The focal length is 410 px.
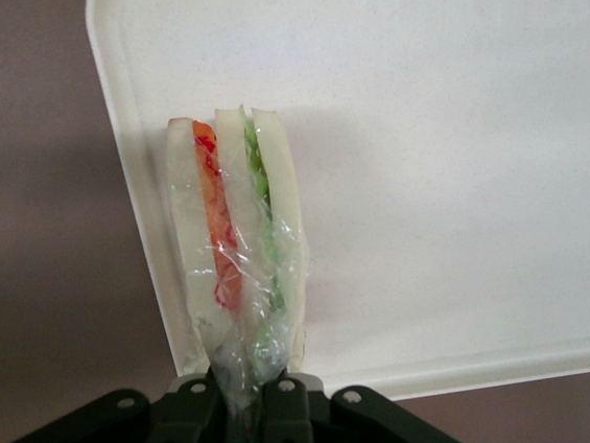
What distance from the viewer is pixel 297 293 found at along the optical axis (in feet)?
0.452

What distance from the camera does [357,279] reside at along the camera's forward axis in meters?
0.249

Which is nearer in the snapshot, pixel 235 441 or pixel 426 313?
pixel 235 441

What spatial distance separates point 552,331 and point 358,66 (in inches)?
8.60

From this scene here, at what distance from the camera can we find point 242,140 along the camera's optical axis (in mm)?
160

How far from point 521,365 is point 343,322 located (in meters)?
0.132

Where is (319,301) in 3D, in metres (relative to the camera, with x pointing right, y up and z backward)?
(0.015, -0.050, -0.252)

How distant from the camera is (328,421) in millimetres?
108

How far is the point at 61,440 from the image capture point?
9.4 cm

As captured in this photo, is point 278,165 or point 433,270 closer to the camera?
point 278,165

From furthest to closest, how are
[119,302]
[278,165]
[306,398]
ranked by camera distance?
[119,302] → [278,165] → [306,398]

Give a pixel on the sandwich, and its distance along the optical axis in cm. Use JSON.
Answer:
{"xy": [237, 248], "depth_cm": 14.1}

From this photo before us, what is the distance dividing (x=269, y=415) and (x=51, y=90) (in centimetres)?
19.9

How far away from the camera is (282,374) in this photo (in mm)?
126

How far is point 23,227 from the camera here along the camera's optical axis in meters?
0.232

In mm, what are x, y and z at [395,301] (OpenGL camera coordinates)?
(64, -51, -255)

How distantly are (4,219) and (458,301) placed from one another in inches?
10.82

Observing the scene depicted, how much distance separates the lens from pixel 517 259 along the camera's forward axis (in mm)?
250
